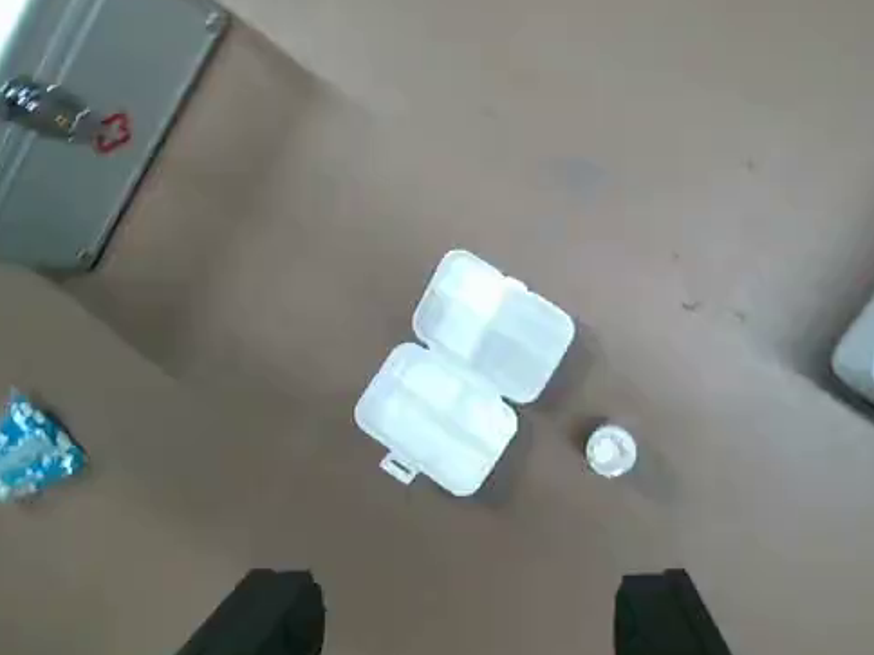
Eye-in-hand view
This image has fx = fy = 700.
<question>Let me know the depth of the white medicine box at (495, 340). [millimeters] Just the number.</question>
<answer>501</answer>
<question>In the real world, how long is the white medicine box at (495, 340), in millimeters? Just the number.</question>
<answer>164</answer>
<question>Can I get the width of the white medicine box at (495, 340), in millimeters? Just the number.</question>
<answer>100</answer>
